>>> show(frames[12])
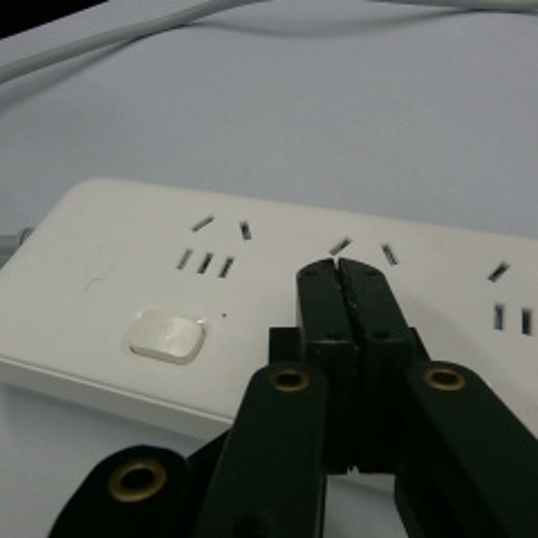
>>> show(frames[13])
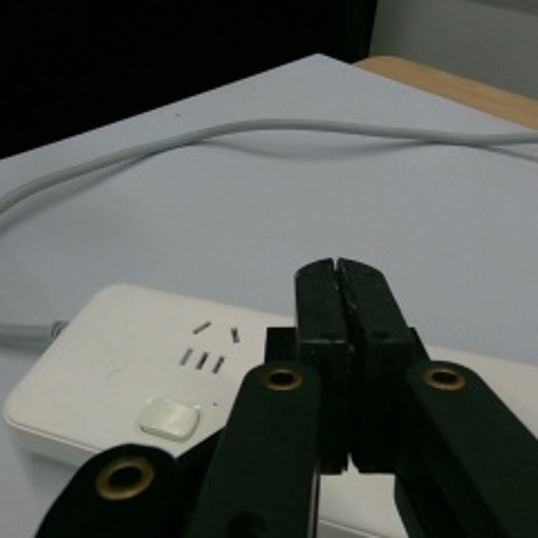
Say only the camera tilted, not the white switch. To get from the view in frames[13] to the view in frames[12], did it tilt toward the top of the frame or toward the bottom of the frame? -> toward the bottom of the frame
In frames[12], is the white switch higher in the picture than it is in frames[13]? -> yes
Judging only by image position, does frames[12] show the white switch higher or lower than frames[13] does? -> higher
